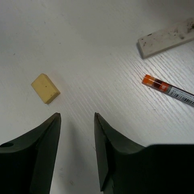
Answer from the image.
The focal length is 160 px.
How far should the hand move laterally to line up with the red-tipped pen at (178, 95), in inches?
Right by 4.0 in.
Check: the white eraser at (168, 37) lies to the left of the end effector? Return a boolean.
False
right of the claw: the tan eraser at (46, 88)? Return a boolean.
False
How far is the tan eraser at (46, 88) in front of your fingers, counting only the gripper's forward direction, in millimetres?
51 mm.
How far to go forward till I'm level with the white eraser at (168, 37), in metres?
0.067 m.
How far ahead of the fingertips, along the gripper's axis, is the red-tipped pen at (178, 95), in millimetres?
21 mm.
